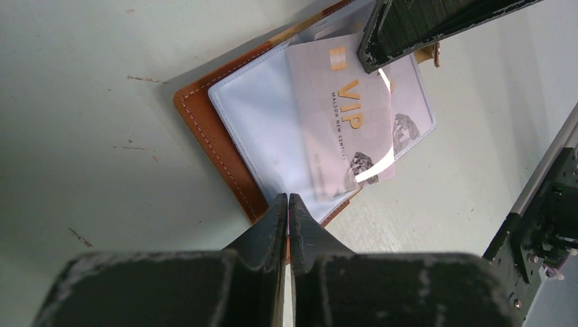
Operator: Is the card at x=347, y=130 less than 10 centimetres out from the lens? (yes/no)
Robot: No
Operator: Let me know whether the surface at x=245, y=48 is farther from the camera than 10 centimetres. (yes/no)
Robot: Yes
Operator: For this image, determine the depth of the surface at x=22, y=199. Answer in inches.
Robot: 4.0 inches
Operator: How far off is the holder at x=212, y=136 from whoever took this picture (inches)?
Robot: 5.1 inches
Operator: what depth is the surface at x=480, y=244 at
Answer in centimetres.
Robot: 29.0 centimetres
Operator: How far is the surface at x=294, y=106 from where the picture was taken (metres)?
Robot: 0.148 metres
